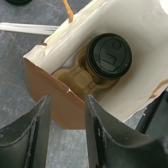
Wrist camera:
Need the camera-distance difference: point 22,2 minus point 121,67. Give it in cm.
~9.3 centimetres.
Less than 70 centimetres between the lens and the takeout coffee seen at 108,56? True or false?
True.
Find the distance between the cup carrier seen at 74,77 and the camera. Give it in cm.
~42.1 centimetres.
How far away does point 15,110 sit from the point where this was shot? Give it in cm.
~42.4 centimetres.
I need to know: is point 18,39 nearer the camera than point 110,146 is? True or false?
False.
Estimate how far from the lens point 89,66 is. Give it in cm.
~36.0 centimetres.
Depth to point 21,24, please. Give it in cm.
~46.3 centimetres.
